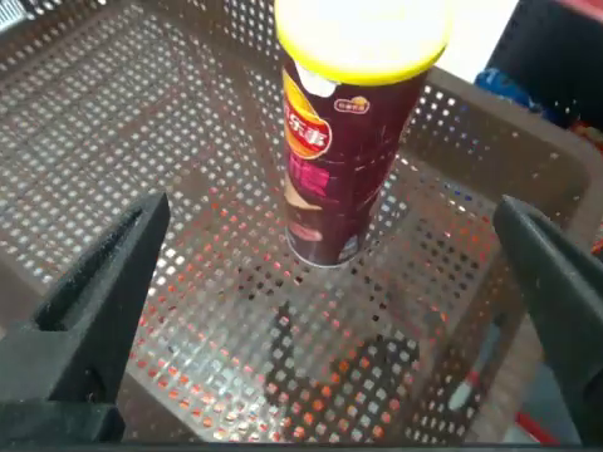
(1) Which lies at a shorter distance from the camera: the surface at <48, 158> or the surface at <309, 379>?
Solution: surface at <309, 379>
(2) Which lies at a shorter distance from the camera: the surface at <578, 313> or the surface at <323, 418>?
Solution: surface at <578, 313>
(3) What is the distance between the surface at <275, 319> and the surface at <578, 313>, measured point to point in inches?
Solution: 11.1
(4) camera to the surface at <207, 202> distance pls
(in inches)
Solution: 15.6
